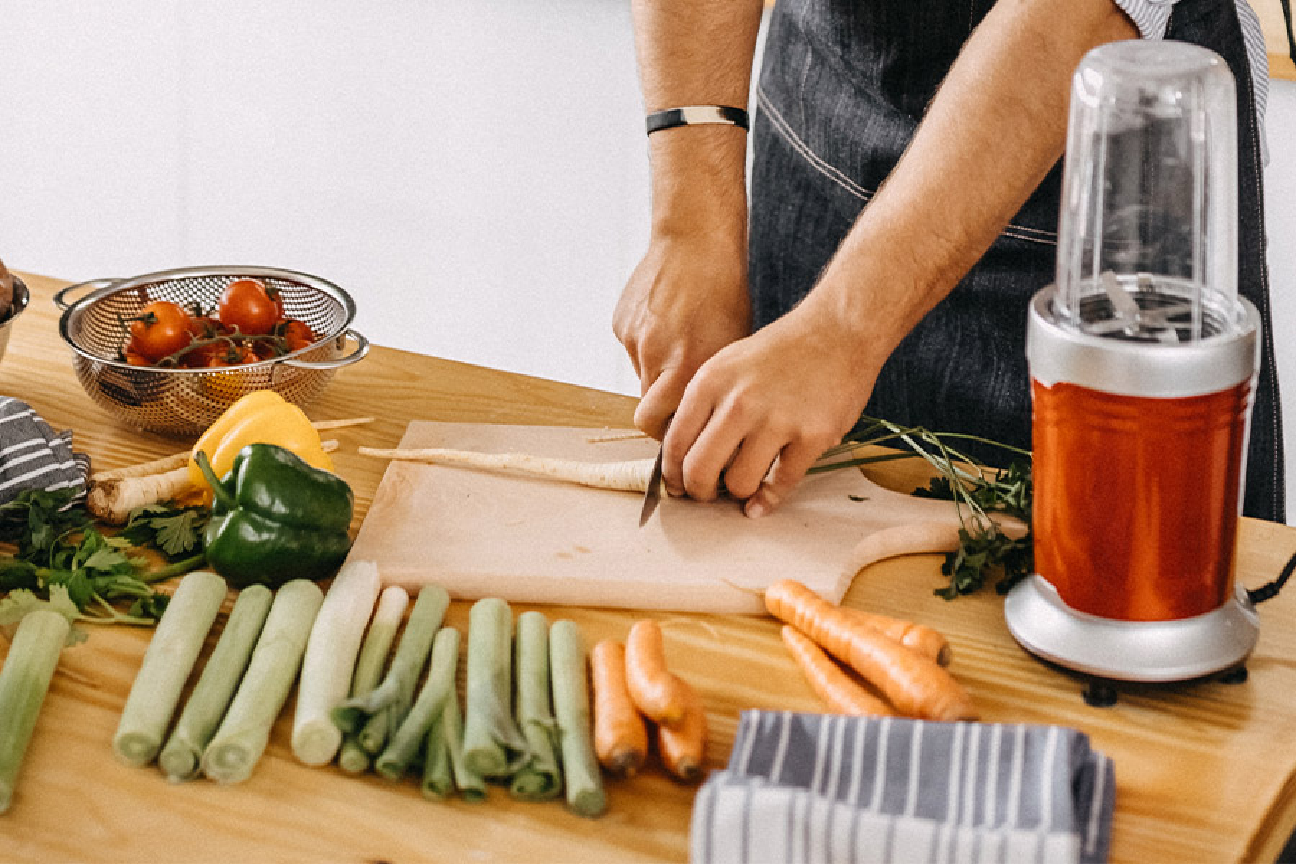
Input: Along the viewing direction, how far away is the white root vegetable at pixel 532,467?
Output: 136.8 cm
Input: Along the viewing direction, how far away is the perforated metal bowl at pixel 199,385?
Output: 139.8 cm
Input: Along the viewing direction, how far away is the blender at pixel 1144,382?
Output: 107.3 cm
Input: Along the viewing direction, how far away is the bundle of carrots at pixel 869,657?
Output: 114.3 cm
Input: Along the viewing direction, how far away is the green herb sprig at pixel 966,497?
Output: 128.0 cm
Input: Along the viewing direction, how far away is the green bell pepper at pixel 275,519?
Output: 122.2 cm
